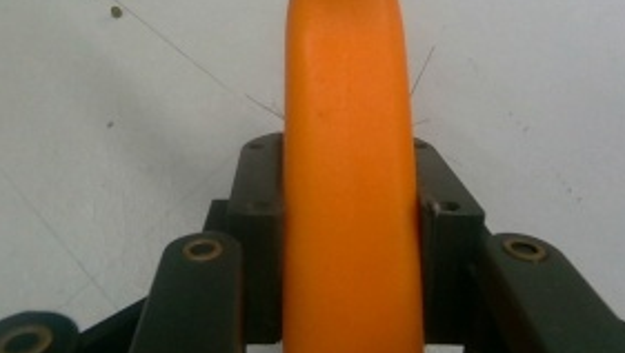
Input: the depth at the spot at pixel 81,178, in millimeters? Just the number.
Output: 192
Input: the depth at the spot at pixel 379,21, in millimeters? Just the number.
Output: 88
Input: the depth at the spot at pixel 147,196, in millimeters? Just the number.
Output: 190
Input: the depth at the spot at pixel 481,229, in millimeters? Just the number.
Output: 77
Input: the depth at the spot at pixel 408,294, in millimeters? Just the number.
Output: 76
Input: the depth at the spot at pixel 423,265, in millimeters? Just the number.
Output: 79
